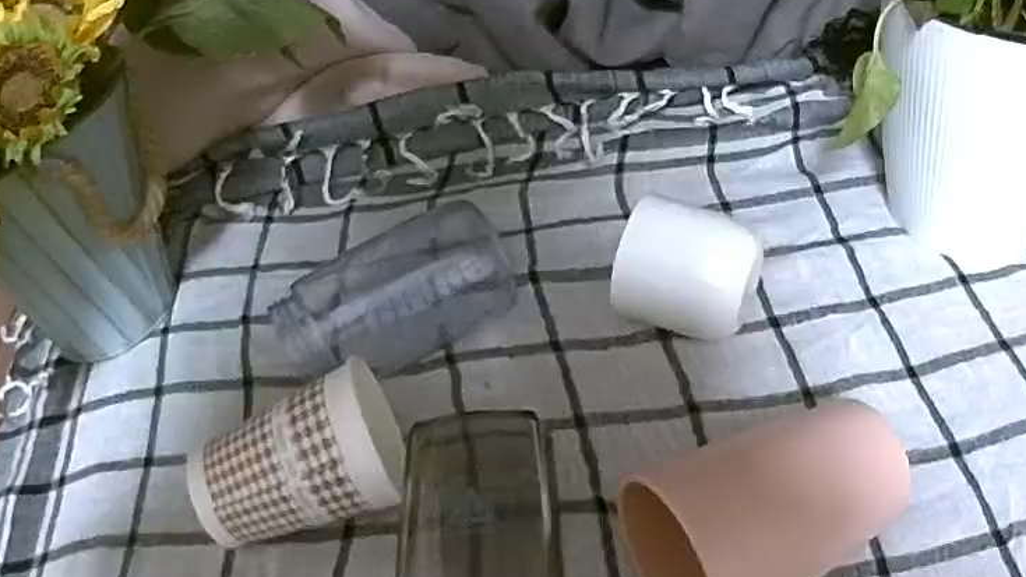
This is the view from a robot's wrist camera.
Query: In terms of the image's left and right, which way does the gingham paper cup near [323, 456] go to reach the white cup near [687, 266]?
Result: Right.
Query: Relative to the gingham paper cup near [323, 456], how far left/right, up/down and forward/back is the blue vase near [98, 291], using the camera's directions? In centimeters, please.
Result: Left 17.8 cm; up 8.2 cm; forward 10.7 cm.
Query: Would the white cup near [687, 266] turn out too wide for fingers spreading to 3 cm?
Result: Yep.
